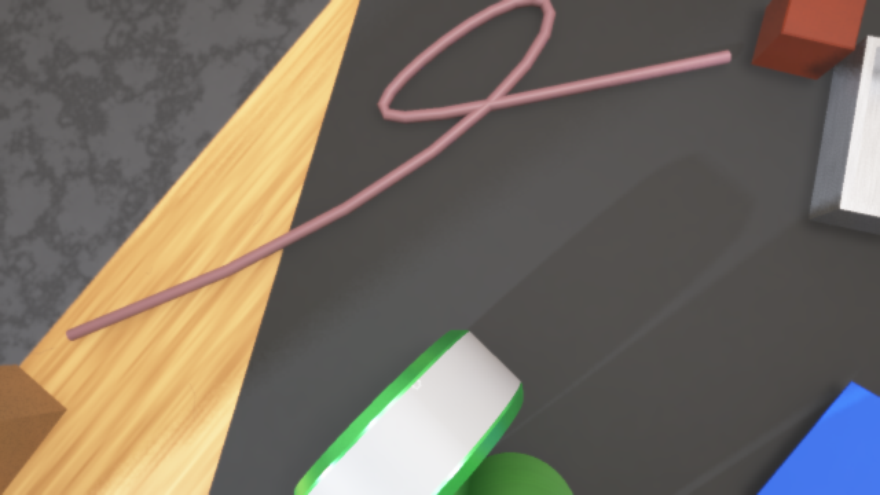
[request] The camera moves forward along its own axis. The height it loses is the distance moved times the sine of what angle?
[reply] 80°
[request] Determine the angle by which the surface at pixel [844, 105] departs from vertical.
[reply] 0°
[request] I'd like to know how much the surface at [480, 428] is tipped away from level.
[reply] 37°
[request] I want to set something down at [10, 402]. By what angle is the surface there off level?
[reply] 90°
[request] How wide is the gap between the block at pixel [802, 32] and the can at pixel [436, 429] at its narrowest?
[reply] 17.2 centimetres
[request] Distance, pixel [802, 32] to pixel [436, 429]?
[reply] 20.9 centimetres
